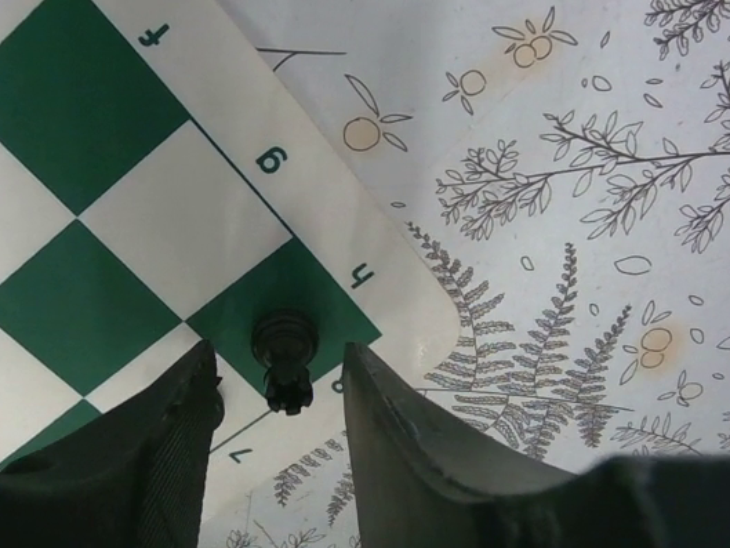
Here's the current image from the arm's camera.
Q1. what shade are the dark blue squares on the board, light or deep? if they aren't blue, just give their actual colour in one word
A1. green

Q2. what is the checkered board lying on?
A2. a pale surface with plant drawings

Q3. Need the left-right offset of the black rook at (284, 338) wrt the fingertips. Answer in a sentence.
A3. In the left-right direction, the black rook at (284, 338) is displaced from the claw by 0.1 cm to the right.

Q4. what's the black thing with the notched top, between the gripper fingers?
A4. it's a rook from a chess set.

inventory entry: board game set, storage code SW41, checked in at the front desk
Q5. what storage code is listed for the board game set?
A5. the storage code is SW41.

